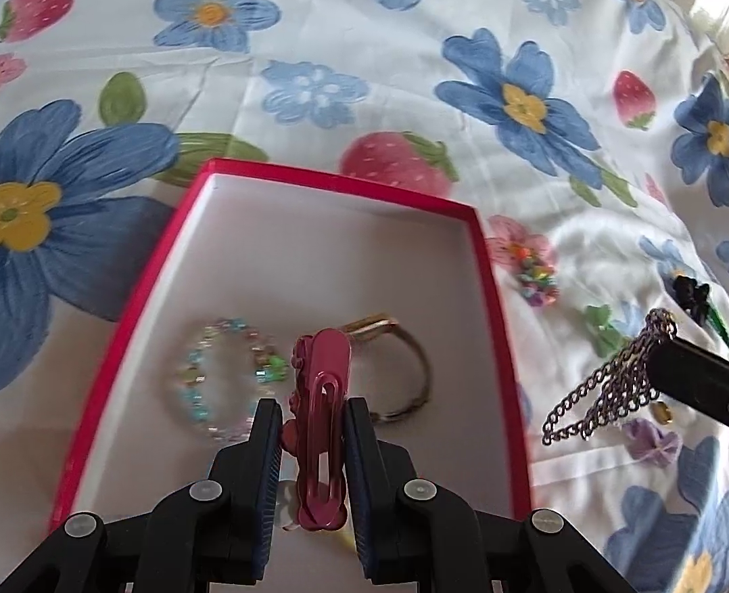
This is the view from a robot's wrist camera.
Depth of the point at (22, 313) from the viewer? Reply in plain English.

Its depth is about 19 cm.

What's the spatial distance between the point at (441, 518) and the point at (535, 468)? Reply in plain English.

~18 cm

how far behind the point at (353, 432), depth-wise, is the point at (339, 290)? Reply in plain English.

Just about 17 cm.

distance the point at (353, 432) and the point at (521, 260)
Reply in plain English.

About 28 cm.

